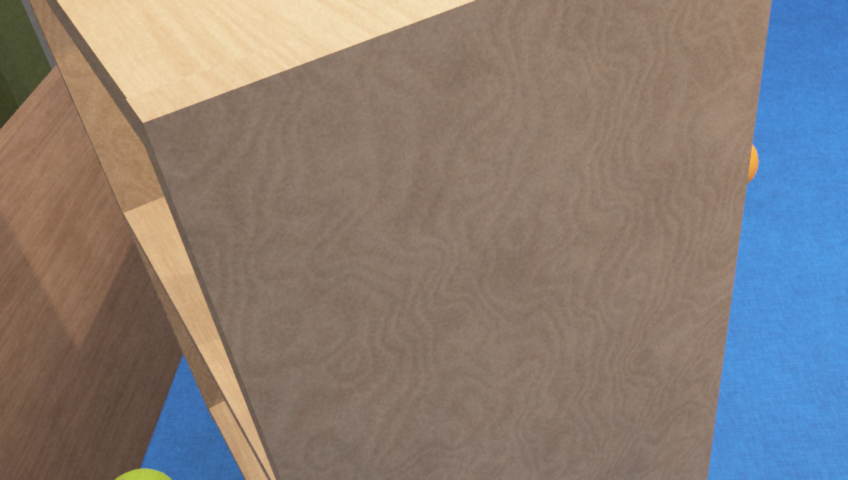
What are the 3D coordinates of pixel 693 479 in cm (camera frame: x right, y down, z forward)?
(16.6, 14.8, 51.1)

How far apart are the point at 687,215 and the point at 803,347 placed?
377 millimetres

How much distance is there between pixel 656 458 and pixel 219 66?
1.137 ft

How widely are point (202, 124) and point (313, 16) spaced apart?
0.192ft

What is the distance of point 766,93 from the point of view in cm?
99.6

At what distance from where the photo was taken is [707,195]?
37.2cm

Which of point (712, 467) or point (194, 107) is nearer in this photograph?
point (194, 107)

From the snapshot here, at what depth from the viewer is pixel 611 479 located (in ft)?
1.495

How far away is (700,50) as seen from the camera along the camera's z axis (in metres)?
0.322

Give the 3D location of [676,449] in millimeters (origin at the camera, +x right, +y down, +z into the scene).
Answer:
(146, 121, 479)

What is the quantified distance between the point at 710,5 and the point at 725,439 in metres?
0.406

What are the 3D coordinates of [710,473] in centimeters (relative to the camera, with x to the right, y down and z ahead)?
(20.7, 16.9, 59.9)

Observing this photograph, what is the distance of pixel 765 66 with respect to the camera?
1.047 metres

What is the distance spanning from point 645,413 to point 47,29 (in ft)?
1.318

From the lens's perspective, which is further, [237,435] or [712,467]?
[237,435]

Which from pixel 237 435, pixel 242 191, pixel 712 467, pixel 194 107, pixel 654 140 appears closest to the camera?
pixel 194 107

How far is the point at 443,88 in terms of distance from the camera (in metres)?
0.266

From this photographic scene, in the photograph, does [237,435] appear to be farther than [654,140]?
Yes

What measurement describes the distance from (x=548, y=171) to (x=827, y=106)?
30.75 inches

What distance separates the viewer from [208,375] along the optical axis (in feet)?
2.197

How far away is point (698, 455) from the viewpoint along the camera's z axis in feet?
1.635

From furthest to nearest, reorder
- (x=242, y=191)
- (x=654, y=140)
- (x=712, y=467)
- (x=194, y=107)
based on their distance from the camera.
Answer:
1. (x=712, y=467)
2. (x=654, y=140)
3. (x=242, y=191)
4. (x=194, y=107)

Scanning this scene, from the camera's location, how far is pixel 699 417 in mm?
475
